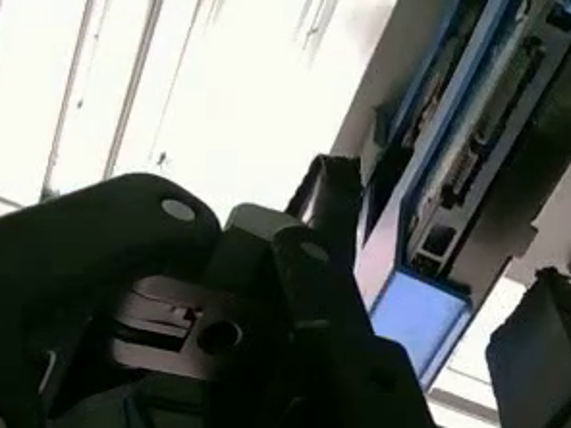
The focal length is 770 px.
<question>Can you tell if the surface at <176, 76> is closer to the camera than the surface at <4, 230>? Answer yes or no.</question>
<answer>No.</answer>
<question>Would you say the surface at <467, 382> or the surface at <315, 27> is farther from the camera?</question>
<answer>surface at <467, 382></answer>
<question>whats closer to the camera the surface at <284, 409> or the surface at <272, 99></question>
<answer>surface at <284, 409></answer>
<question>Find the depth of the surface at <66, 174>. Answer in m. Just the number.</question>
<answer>0.358</answer>
